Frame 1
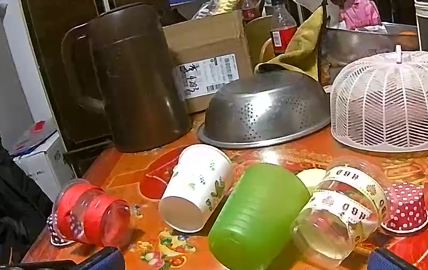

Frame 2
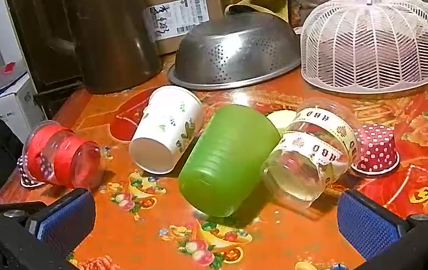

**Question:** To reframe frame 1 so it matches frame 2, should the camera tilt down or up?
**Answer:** down

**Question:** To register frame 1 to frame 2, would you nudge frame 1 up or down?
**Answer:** up

